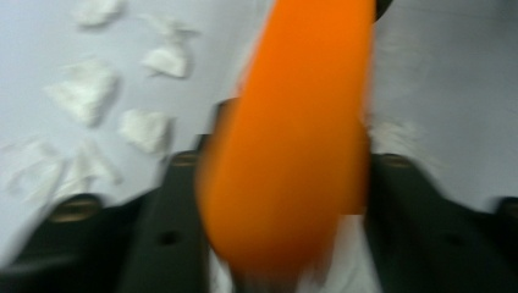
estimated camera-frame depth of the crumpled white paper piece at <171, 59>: 20 cm.
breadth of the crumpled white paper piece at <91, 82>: 5 cm.
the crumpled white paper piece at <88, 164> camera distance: 19 cm.
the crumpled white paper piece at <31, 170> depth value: 20 cm.
